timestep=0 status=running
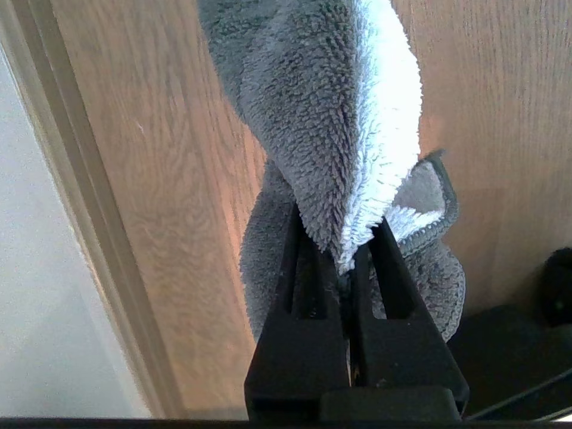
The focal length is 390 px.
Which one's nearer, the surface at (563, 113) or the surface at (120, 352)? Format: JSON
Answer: {"value": "surface at (563, 113)"}
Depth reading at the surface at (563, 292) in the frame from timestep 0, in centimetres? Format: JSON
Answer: {"value_cm": 45.0}
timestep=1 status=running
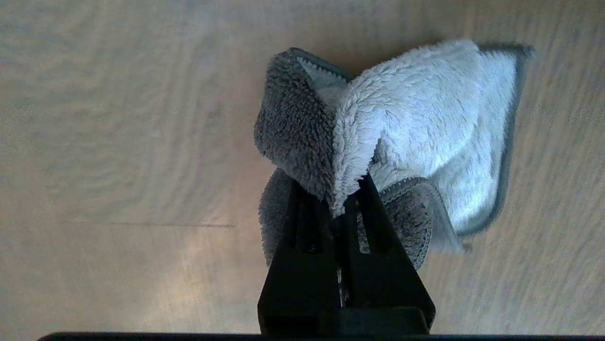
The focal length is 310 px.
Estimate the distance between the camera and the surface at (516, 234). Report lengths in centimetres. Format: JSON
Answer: {"value_cm": 20.3}
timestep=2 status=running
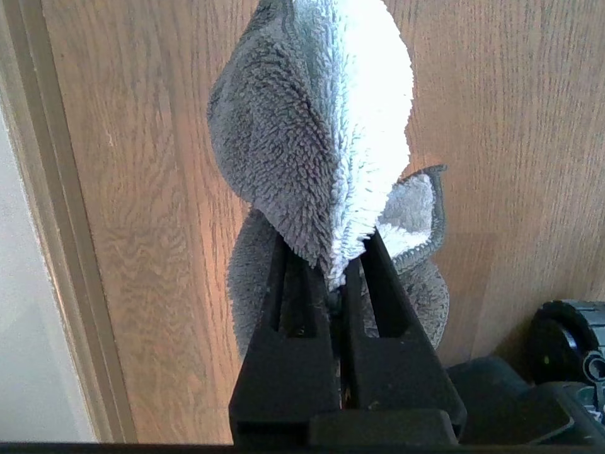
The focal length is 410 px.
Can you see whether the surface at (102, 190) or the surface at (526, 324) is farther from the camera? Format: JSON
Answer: {"value": "surface at (526, 324)"}
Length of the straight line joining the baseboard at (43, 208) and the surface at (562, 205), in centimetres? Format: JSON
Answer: {"value_cm": 57.3}
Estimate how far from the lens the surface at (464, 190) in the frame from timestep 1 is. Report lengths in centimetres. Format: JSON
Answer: {"value_cm": 17.6}
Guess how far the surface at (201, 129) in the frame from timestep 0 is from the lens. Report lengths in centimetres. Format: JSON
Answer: {"value_cm": 45.3}
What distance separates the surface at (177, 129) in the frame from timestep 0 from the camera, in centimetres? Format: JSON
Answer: {"value_cm": 45.4}
